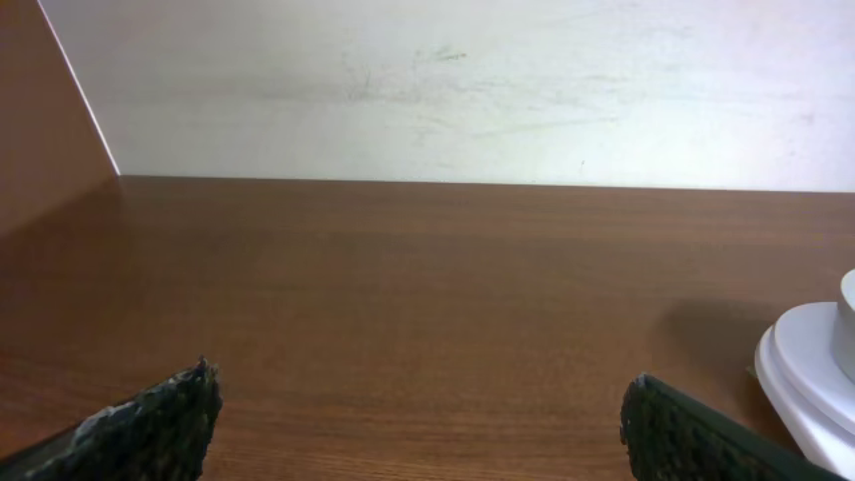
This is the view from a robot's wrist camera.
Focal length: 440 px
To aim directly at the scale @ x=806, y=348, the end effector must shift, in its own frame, down.
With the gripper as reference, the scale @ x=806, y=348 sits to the right.
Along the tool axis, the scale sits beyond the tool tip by 150 mm.
